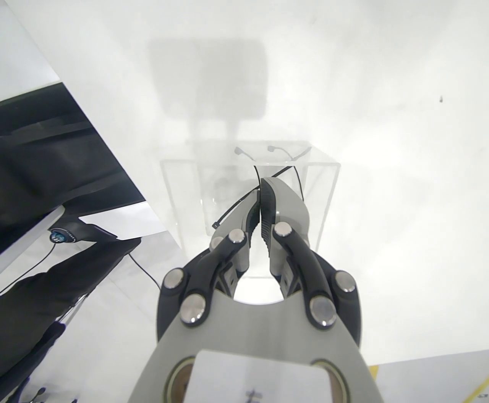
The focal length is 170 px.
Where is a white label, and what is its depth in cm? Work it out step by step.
Location: (221, 377)
Opposite edges: (191, 376), (328, 376)
Span in the image = 328 - 191 = 137 px
True span ~ 3.6 cm
Depth = focal length * true span / span in the image = 170 * 3.6 / 137 = 4.5 cm
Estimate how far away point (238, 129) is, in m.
0.121
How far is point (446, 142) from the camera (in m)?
0.128
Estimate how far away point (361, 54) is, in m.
0.102
